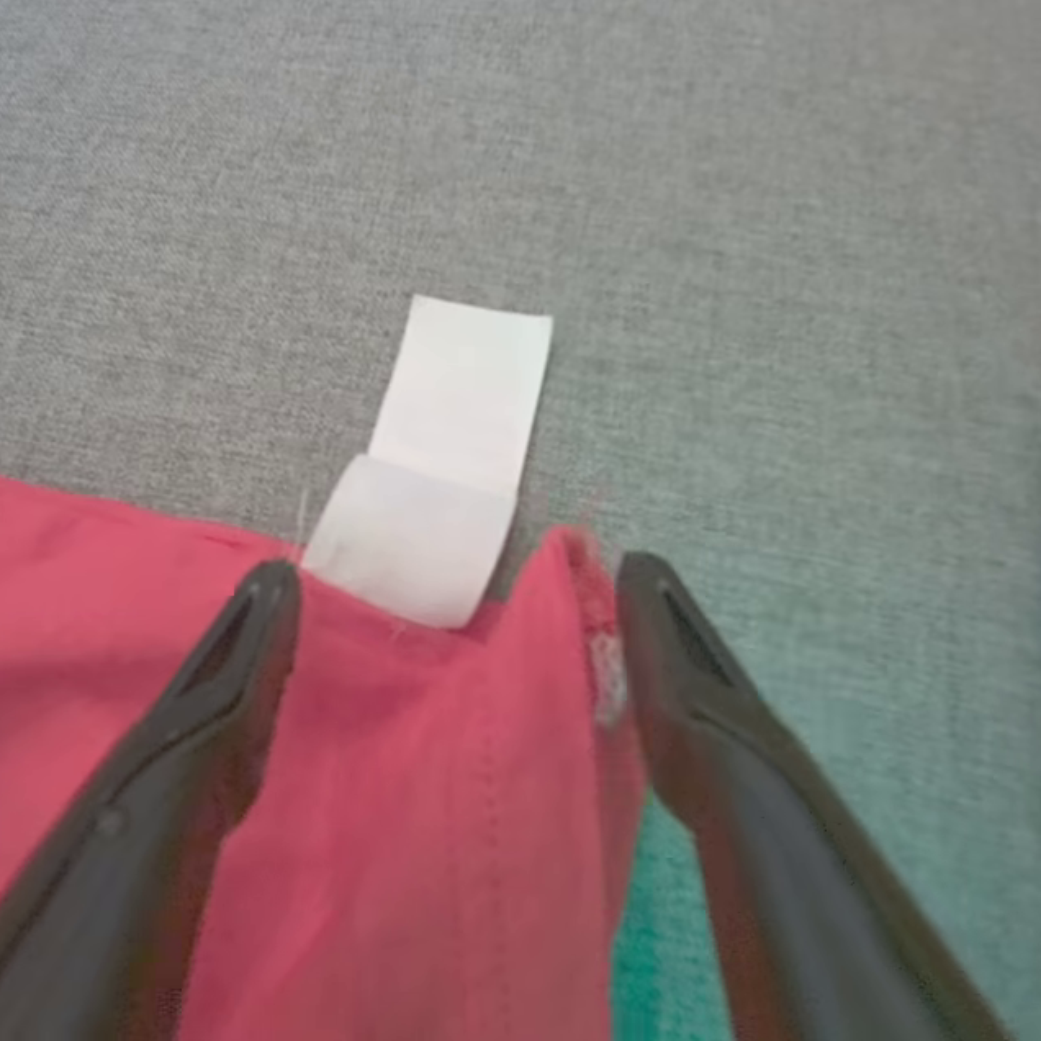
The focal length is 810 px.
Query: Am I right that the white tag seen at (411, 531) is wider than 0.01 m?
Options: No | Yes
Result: Yes
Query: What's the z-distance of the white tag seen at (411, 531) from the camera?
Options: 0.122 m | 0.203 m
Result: 0.122 m
